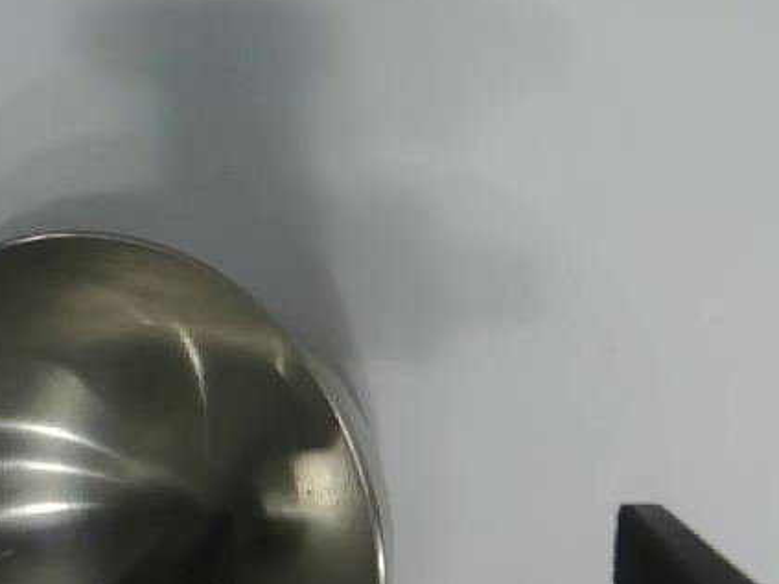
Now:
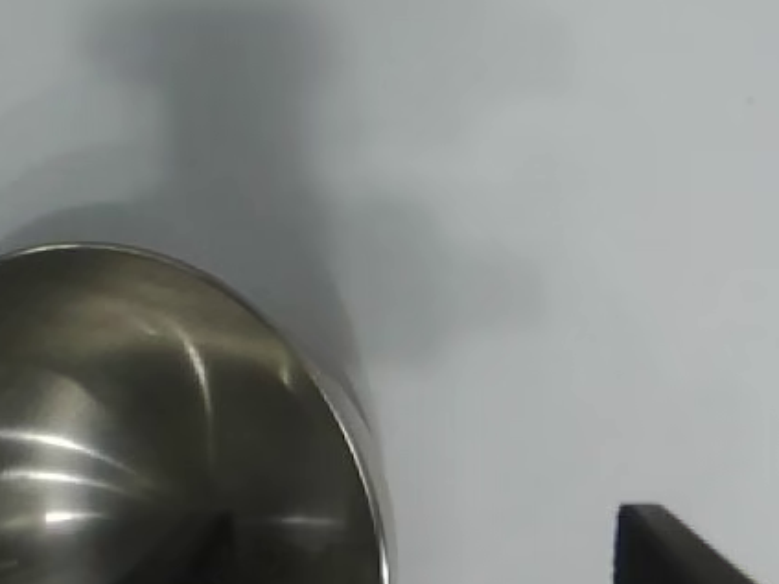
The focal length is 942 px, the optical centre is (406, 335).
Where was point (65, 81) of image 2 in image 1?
[60, 70]
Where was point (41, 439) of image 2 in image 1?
[36, 429]
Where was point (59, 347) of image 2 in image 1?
[54, 337]
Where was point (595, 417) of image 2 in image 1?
[592, 409]
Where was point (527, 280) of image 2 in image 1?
[525, 272]
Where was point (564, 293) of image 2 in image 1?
[562, 285]
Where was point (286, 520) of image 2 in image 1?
[283, 511]
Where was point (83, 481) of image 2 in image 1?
[79, 471]
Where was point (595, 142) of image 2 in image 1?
[594, 133]
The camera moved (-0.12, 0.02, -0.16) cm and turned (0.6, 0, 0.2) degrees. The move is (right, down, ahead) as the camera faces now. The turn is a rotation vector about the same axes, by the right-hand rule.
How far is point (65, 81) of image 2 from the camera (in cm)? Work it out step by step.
Match in image 1: (60, 70)
Lens distortion: small
With the camera's turn undone = (60, 70) rotated by (-0.6, 0, -0.2) degrees = (60, 82)
Shift in x = 60 - 65 = -5 px, too small to triangulate
Estimated depth ~ 38.8 cm
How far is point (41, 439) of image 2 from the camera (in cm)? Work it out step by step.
Match in image 1: (36, 429)
Lens distortion: small
With the camera's turn undone = (36, 429) rotated by (-0.6, 0, -0.2) degrees = (36, 440)
Shift in x = 36 - 41 = -5 px, too small to triangulate
Estimated depth ~ 35.2 cm
